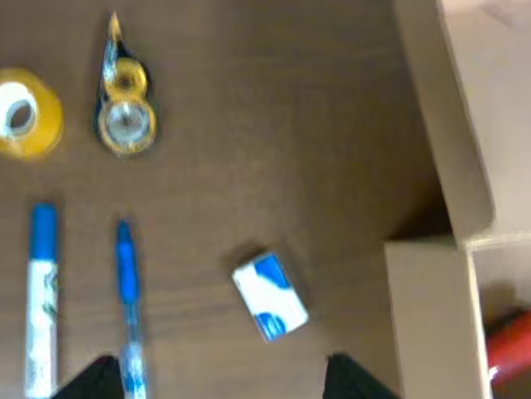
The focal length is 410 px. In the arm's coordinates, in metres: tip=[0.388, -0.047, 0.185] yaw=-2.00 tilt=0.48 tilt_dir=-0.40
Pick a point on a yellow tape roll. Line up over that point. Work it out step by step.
Yellow tape roll: at (18, 120)
Going straight down, the gripper lands at: (230, 284)
Offset right in the image: about -0.152 m
Offset up in the image: about 0.116 m
Image right, in the arm's axes = (cos(yaw), sin(yaw)) = (cos(-2.00), sin(-2.00)) = (-0.416, -0.909)
Image up, in the arm's axes = (-sin(yaw), cos(yaw)) = (0.909, -0.416)
Move = offset right * image right + offset up * image up = -0.152 * (-0.416, -0.909) + 0.116 * (0.909, -0.416) = (0.169, 0.090) m
Target = tip + move = (0.388, -0.047) + (0.169, 0.090) = (0.557, 0.043) m
Length of the move = sqrt(0.169^2 + 0.090^2) = 0.191 m
Lined up before moving (within 0.02 m)? 0.191 >= 0.02, so no
